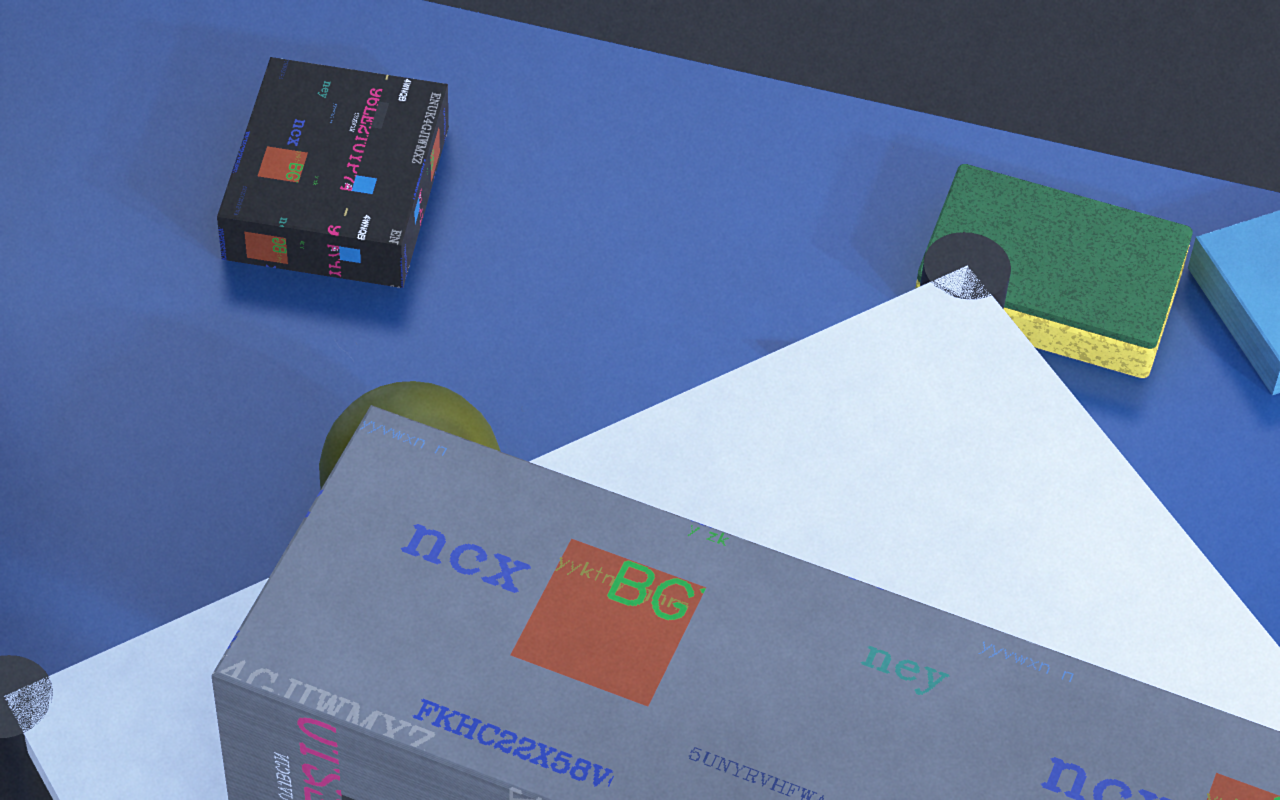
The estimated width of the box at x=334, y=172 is 8 cm.
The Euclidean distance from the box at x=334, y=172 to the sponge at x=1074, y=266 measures 29 cm.
